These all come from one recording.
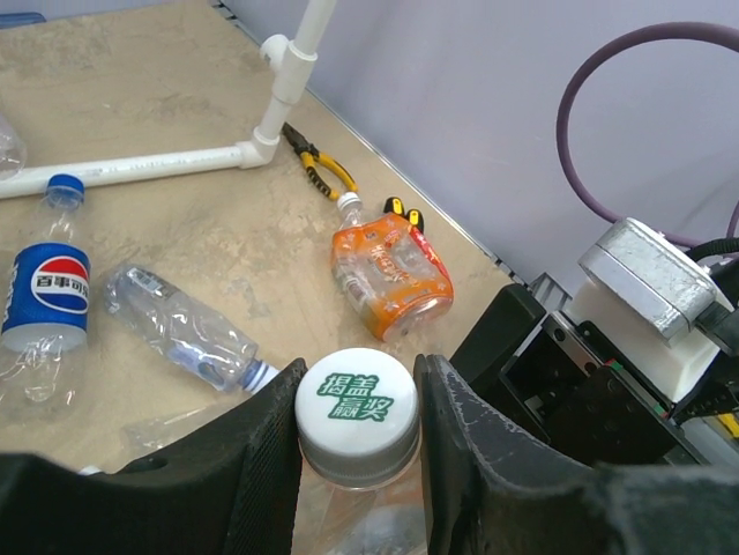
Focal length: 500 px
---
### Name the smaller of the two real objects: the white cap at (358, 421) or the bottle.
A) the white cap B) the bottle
A)

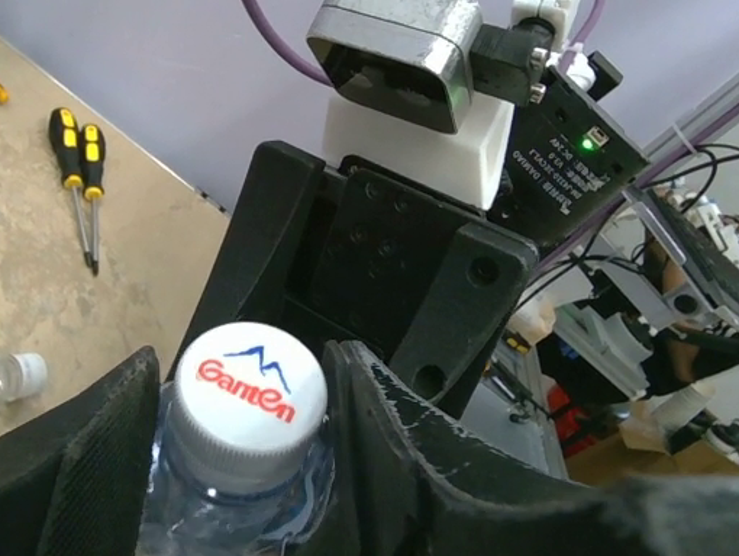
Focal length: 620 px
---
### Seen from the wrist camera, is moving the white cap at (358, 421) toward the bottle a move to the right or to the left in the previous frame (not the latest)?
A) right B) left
B)

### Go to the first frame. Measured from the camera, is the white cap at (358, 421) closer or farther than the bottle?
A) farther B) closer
B)

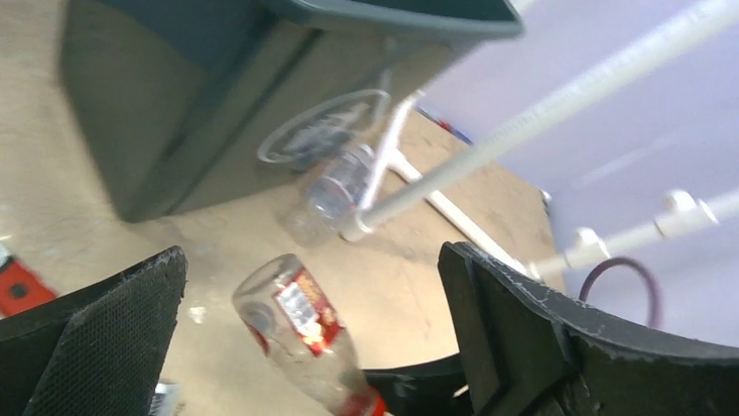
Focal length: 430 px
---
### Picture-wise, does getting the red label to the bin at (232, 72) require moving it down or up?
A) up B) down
A)

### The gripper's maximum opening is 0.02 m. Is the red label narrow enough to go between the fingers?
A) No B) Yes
A)

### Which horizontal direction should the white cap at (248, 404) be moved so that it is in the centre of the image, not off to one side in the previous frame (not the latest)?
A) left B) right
B)

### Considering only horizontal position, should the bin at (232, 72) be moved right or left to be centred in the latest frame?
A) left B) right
B)

